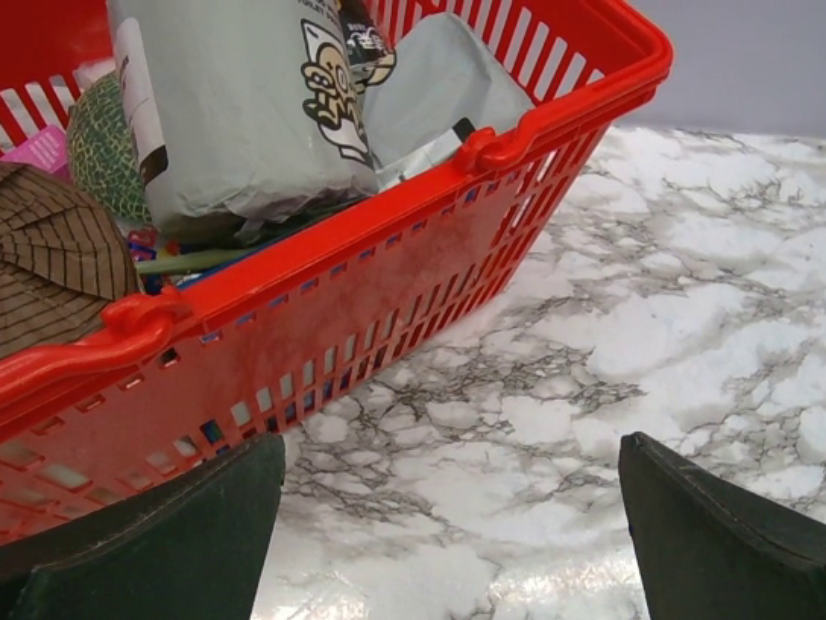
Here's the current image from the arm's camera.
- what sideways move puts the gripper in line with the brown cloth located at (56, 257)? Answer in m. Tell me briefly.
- 0.146 m to the left.
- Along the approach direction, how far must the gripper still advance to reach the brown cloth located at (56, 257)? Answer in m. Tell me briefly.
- Roughly 0.088 m ahead of the tips.
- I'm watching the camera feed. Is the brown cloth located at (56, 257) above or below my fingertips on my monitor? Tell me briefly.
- The brown cloth located at (56, 257) appears above the fingertips in the image.
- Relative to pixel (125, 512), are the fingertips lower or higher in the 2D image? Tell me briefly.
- The fingertips are higher in the 2D image.
